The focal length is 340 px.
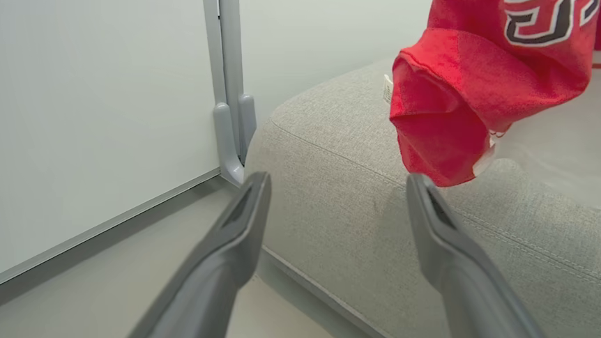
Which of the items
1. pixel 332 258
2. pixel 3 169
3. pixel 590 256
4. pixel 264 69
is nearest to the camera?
pixel 590 256

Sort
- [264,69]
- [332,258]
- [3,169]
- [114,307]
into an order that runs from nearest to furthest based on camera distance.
[332,258]
[3,169]
[114,307]
[264,69]

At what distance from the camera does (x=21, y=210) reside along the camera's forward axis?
0.554m

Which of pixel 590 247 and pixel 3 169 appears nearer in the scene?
pixel 590 247

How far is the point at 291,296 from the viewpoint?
0.635 m

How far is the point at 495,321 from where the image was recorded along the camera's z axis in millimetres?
59

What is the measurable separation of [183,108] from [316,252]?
40.9 centimetres

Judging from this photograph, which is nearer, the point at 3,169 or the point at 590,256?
the point at 590,256

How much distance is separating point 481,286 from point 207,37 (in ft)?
2.313

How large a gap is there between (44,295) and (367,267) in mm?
578

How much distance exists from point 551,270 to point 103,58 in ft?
2.169

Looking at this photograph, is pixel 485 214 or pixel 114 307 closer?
pixel 485 214

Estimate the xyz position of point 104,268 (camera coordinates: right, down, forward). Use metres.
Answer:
(-0.370, 0.189, 0.670)

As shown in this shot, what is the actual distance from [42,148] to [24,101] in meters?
0.077

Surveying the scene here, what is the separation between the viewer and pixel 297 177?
46.3cm

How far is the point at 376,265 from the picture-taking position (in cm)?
41.0

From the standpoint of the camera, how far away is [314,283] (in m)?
0.521

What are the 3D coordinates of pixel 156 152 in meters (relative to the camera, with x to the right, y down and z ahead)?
(-0.281, -0.034, 0.692)

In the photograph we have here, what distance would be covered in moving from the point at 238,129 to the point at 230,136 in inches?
1.45

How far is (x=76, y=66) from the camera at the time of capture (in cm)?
52.9

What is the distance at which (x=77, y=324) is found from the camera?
0.578 meters

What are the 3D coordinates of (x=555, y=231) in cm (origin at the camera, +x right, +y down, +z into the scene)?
(25.3, 6.2, 31.5)

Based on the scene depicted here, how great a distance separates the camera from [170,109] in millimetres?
676
